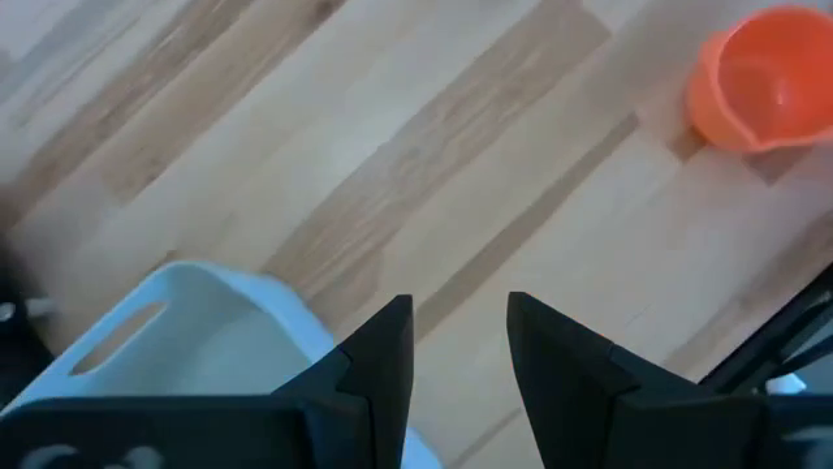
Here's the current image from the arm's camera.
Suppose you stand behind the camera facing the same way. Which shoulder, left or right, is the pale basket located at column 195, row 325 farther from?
right
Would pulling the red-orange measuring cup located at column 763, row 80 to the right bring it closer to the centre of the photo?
no
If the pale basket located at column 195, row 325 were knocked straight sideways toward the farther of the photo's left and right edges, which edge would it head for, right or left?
right
